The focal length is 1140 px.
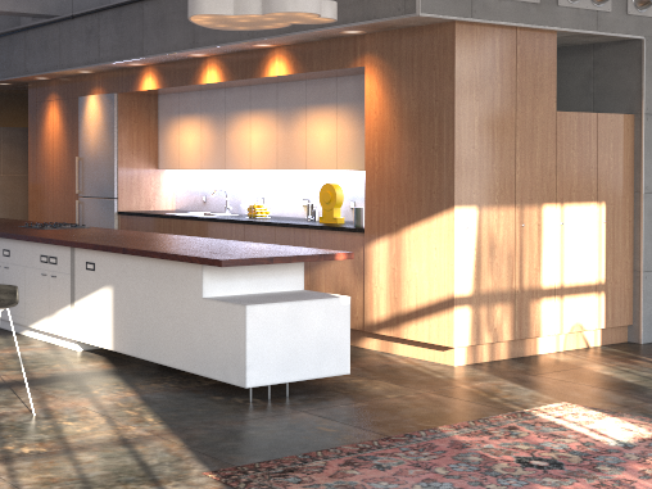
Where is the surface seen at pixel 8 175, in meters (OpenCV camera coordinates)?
(-4.61, -1.00, 16.22)

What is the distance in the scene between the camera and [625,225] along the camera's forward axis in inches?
405

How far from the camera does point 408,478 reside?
230 inches

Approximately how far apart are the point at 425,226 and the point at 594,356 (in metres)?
1.84

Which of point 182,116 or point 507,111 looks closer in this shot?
point 507,111

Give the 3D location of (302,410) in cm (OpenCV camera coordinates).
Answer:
(-16, 107, 744)

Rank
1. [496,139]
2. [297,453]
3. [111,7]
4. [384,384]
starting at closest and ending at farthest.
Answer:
[297,453], [384,384], [496,139], [111,7]

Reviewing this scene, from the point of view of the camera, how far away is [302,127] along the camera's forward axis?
11335 millimetres

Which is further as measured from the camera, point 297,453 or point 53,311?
point 53,311

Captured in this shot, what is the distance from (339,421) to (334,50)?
13.3 ft

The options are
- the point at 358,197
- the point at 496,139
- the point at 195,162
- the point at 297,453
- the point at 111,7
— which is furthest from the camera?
the point at 195,162

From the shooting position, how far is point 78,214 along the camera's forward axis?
46.2 feet

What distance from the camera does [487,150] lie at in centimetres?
915

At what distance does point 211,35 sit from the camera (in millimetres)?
10683

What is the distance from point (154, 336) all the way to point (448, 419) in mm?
2445

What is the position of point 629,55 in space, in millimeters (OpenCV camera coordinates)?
(2711, -1695, 10296)

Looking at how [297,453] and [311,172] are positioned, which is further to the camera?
[311,172]

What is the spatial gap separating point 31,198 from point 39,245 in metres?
5.36

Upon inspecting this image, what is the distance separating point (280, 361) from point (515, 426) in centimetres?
167

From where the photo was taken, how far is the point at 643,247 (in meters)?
10.3

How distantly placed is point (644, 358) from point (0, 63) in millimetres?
9200

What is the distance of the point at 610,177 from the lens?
1012cm

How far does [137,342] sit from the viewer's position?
8716 millimetres
